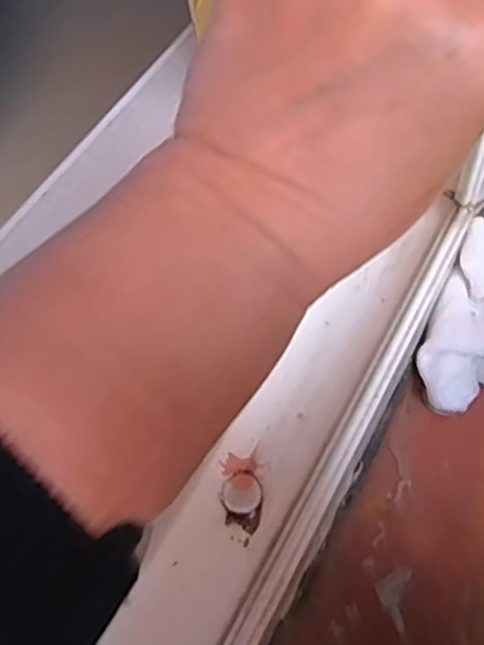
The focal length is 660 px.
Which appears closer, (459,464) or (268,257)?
(268,257)

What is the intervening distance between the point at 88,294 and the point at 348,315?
0.634ft

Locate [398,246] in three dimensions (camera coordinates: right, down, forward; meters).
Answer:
(0.077, -0.038, 0.324)

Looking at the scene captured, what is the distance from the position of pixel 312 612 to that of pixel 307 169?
0.690ft

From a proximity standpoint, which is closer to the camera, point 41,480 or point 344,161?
point 41,480

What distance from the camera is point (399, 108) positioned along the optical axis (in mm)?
143

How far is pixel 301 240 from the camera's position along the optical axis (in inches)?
6.14

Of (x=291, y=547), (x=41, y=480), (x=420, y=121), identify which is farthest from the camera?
(x=291, y=547)

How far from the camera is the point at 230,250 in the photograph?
0.150 meters

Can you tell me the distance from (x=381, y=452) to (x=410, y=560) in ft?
0.156

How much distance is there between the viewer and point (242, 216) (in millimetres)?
152

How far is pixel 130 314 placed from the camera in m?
0.137

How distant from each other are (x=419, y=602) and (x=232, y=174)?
222mm

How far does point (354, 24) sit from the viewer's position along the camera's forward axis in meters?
0.138

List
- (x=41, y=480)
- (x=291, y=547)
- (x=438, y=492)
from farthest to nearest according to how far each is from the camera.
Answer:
1. (x=438, y=492)
2. (x=291, y=547)
3. (x=41, y=480)

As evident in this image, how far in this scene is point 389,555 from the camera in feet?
0.991

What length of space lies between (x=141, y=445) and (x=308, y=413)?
0.171 meters

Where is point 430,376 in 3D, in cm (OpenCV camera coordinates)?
(9.0, 2.5, 31.7)

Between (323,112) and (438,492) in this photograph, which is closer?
(323,112)

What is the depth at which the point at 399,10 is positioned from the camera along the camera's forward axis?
0.444 feet

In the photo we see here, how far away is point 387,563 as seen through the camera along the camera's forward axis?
0.301m

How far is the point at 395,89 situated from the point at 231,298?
5.9 centimetres

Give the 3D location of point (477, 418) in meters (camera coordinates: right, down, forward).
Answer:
(0.115, 0.046, 0.326)
